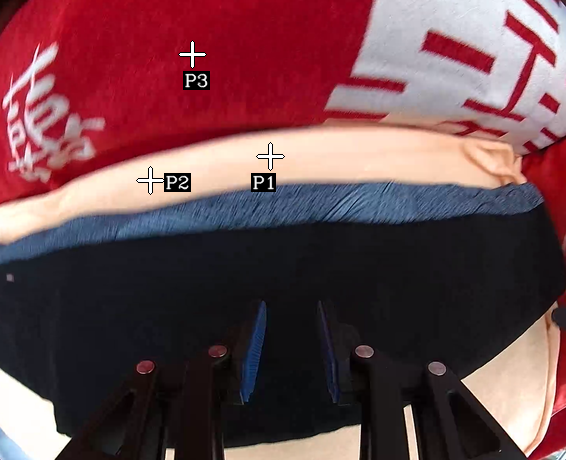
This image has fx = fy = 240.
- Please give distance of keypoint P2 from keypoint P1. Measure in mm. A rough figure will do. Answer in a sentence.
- A string stretched from keypoint P2 to keypoint P1 would measure 111 mm.
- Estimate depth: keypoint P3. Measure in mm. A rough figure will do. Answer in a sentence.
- The distance from the camera to keypoint P3 is 112 mm.
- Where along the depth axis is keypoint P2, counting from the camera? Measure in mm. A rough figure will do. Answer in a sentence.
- Relative to the camera, keypoint P2 sits at a depth of 193 mm.
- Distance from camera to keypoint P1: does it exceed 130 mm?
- yes
